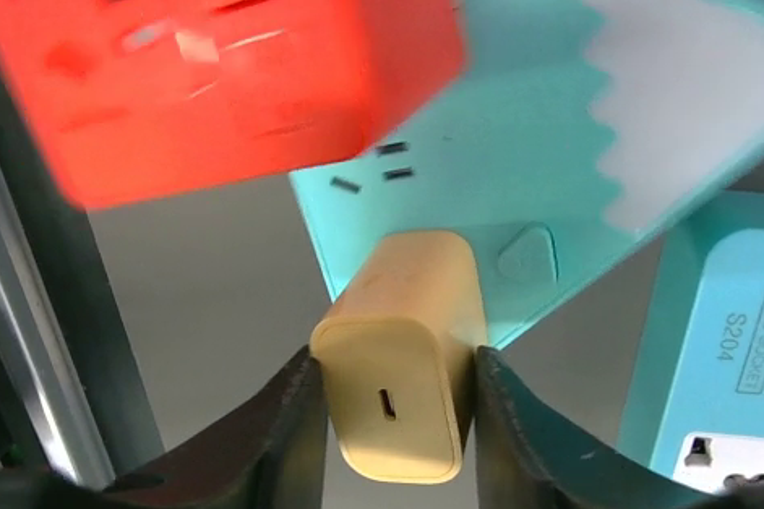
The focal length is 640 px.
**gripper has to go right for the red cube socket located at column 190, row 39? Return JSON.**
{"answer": false}

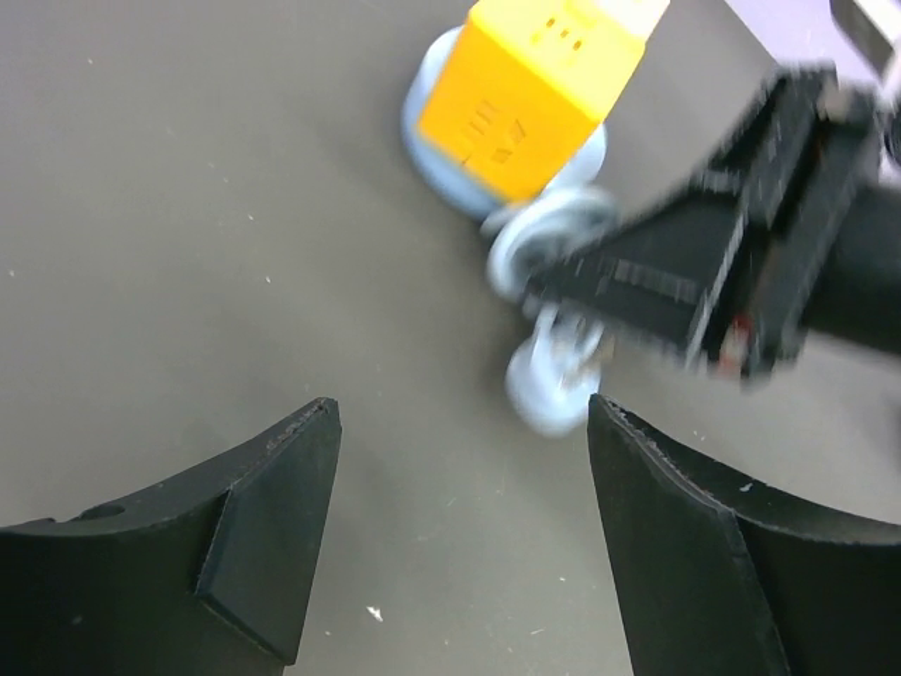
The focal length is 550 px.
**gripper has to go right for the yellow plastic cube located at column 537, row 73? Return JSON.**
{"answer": true}

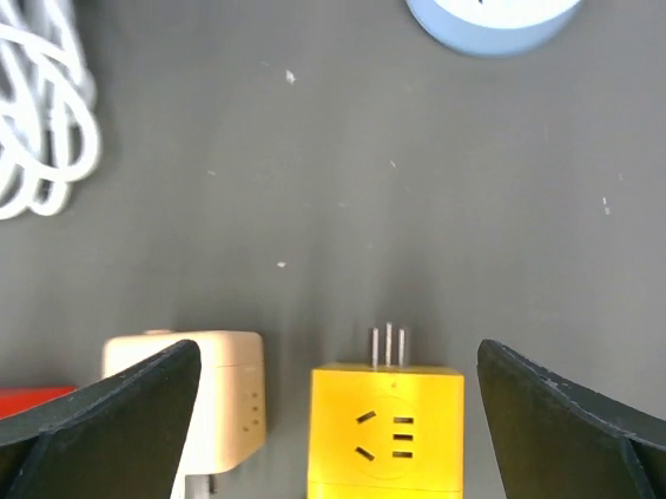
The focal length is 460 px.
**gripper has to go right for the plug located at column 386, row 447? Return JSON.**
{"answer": true}

